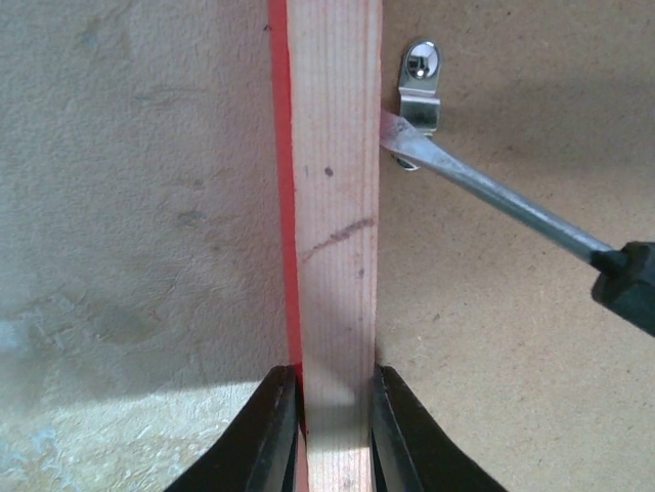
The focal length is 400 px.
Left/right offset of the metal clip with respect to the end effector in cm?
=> right: 1.6
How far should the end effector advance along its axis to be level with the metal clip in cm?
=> 1.0
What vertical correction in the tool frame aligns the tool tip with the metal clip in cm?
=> up: 7.1
